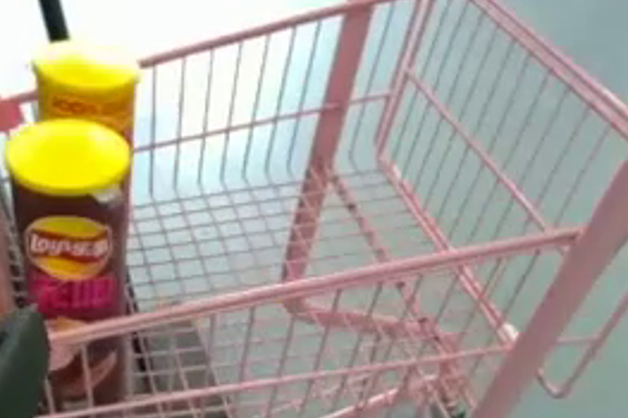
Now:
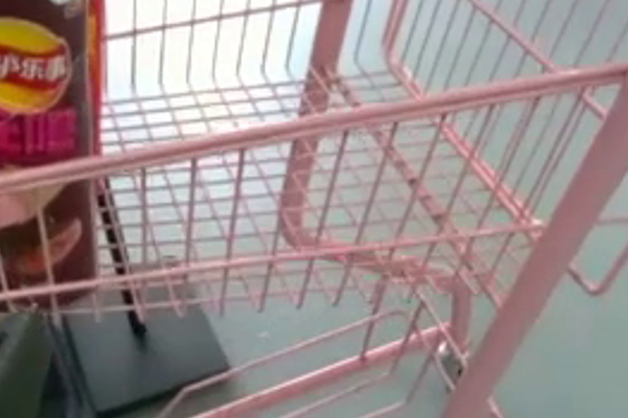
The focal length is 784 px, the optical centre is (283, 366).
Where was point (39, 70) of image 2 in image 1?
[86, 249]
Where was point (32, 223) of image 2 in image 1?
[76, 358]
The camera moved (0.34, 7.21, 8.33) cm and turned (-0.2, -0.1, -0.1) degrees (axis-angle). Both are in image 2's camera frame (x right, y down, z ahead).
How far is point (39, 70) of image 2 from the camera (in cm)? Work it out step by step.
Match in image 1: (86, 249)
Lens distortion: small
Without the rotation = (86, 249) rotated by (0.2, 0.1, 0.1) degrees = (88, 246)
Parallax in y = 246 − 70 = 176 px
Pixels from centre = 246 − 366 = -120 px
Depth = (focal length × move down − pixels from centre × move ahead) ÷ parallax = (784 × 7.21 − (-120) × 8.33) ÷ 176 = (5652.64 − (-999.6)) ÷ 176 = 6652.24 ÷ 176 = 37.8 cm
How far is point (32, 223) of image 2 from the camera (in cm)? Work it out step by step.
Match in image 1: (76, 358)
Lens distortion: small
Without the rotation = (76, 358) rotated by (0.2, 0.1, 0.1) degrees = (77, 355)
Parallax in y = 355 − 223 = 132 px
Pixels from centre = 355 − 366 = -11 px
Depth = (focal length × move down − pixels from centre × move ahead) ÷ parallax = (784 × 7.21 − (-11) × 8.33) ÷ 132 = (5652.64 − (-91.63)) ÷ 132 = 5744.27 ÷ 132 = 43.5 cm
